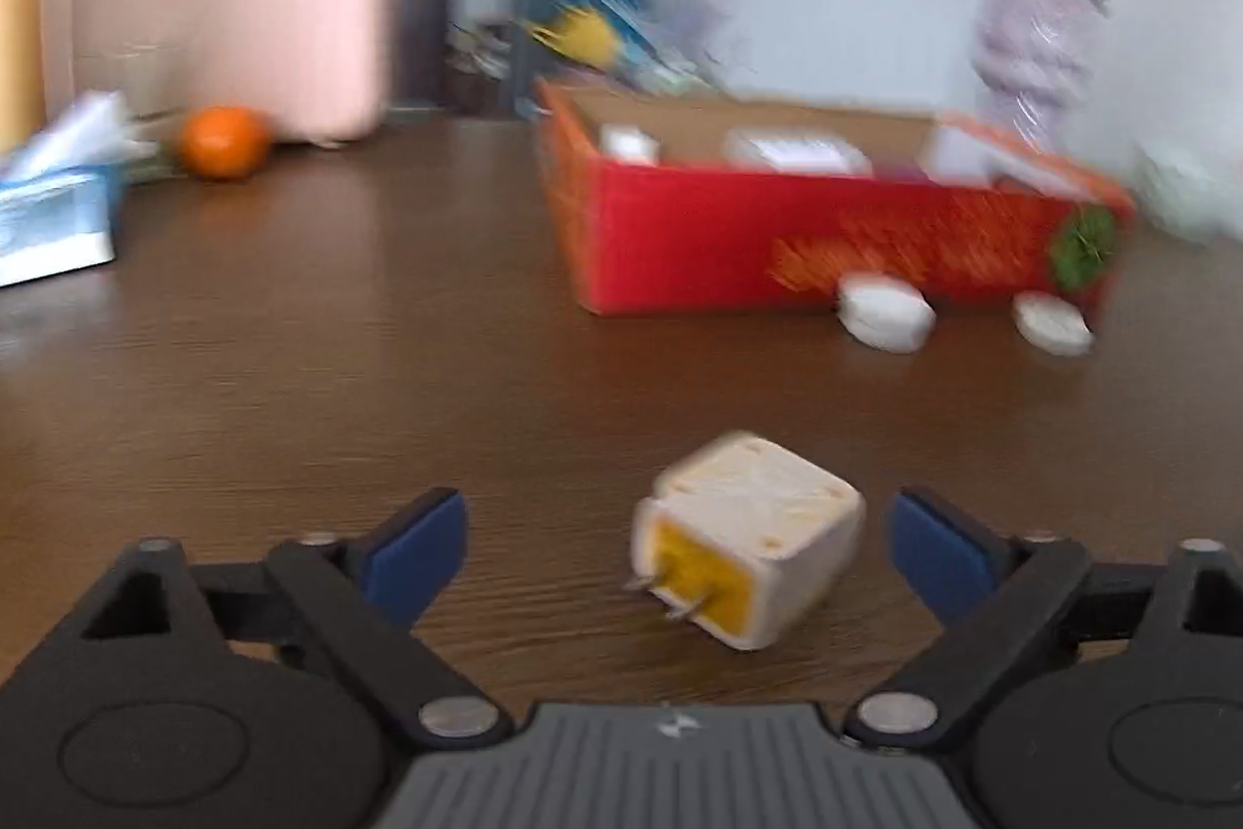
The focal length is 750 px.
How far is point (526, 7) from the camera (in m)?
2.850
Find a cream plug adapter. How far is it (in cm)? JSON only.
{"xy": [757, 547], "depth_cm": 16.0}
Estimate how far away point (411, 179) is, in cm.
49.3
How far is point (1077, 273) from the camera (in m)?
0.396
